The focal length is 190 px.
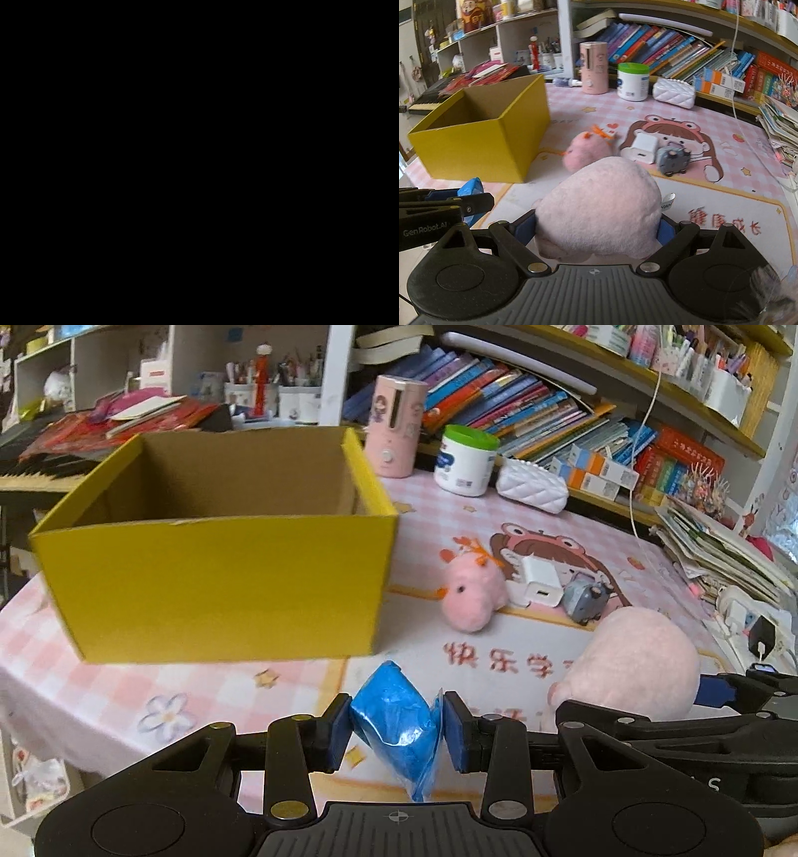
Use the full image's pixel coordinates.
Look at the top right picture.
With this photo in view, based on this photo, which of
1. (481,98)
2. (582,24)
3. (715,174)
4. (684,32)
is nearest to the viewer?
(715,174)

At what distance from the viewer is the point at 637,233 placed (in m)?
0.103

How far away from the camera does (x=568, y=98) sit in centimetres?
54.6

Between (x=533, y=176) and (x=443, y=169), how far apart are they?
7.46 inches

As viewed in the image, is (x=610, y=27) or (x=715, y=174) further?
(x=610, y=27)

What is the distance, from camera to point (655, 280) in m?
0.049

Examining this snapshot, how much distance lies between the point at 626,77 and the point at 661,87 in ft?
0.337

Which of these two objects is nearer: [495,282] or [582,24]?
[495,282]

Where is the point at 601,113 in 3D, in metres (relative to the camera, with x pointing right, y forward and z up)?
(0.008, 0.462, 0.120)

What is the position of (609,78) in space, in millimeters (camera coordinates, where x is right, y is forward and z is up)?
(39, 594, 279)

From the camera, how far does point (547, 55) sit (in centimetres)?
78.5

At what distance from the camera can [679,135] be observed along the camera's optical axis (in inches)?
15.42

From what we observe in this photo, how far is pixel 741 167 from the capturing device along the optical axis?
1.025 ft

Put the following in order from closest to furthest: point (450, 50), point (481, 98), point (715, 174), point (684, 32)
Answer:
point (715, 174)
point (481, 98)
point (684, 32)
point (450, 50)

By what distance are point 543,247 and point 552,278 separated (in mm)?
63

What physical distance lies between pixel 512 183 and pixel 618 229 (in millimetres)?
238

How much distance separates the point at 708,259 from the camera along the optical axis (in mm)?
54

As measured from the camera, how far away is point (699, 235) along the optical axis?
7.9 cm

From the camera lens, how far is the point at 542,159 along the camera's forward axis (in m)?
0.331

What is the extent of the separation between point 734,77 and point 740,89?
4.1 cm

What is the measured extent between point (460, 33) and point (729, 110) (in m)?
1.428

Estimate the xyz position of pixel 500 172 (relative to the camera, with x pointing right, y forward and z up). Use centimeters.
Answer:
(-15.4, 27.2, -1.5)

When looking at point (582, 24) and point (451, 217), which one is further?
point (582, 24)
